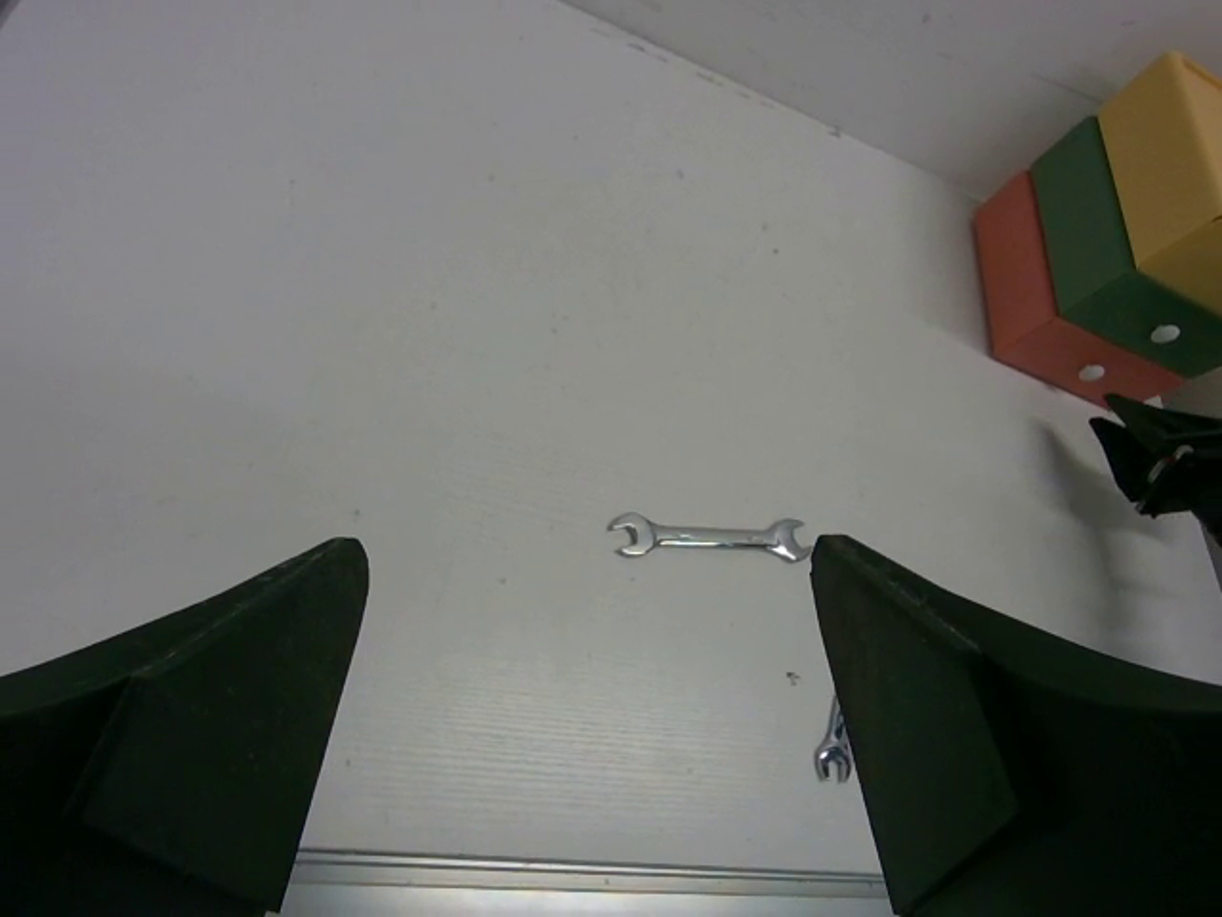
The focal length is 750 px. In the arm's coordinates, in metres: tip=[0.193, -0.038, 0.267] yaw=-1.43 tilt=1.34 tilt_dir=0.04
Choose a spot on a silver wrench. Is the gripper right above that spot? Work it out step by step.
Silver wrench: pixel (646, 535)
Where the gripper would land: (397, 710)
Offset right in the picture ≈ 0.145 m
Offset up in the picture ≈ 0.115 m
Picture right, in the arm's axes = (cos(yaw), sin(yaw)) = (cos(-1.43), sin(-1.43)) = (0.140, -0.990)
Picture up, in the arm's axes = (-sin(yaw), cos(yaw)) = (0.990, 0.140)
Move = offset right * picture right + offset up * picture up = 0.145 * (0.140, -0.990) + 0.115 * (0.990, 0.140) = (0.134, -0.127) m
Target = tip + move = (0.193, -0.038) + (0.134, -0.127) = (0.327, -0.165) m
Length of the move = sqrt(0.134^2 + (-0.127)^2) = 0.185 m
Lined up (within 0.02 m)? 0.185 >= 0.02, so no
